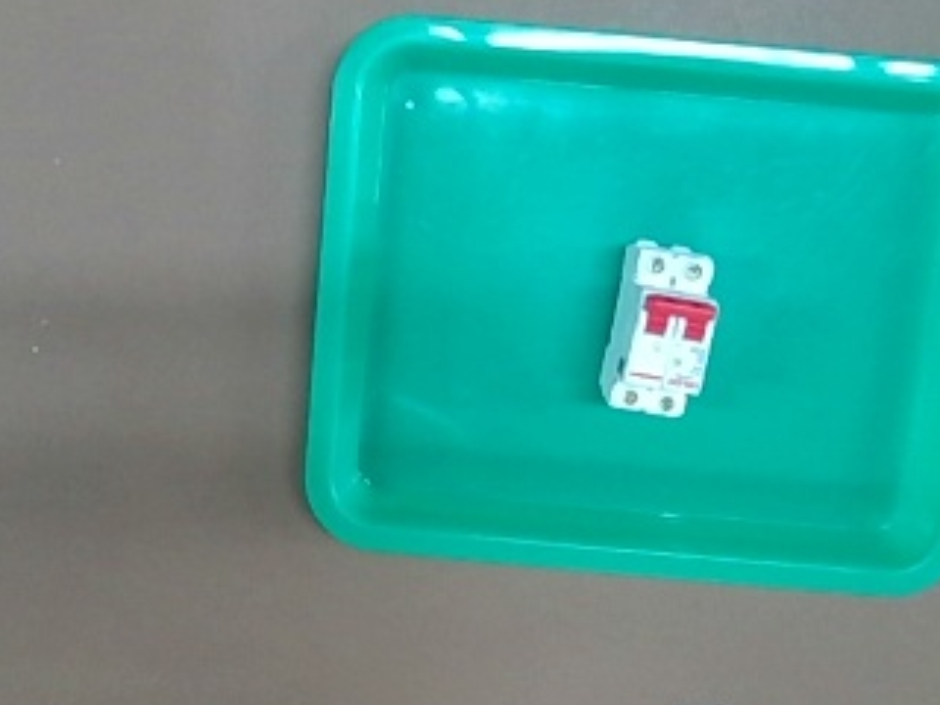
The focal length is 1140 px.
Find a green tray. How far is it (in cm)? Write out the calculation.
Pixel: (641, 550)
Endpoints: (644, 573), (689, 43)
Size in pixels = sqrt((689 - 644)^2 + (573 - 43)^2) = 532 px
True size: about 26.0 cm
Distance = focal length * true size / size in pixels = 1140 * 26.0 / 532 = 55.7 cm
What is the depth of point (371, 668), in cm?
61.0
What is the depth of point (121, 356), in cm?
58.8
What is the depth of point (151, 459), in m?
0.596
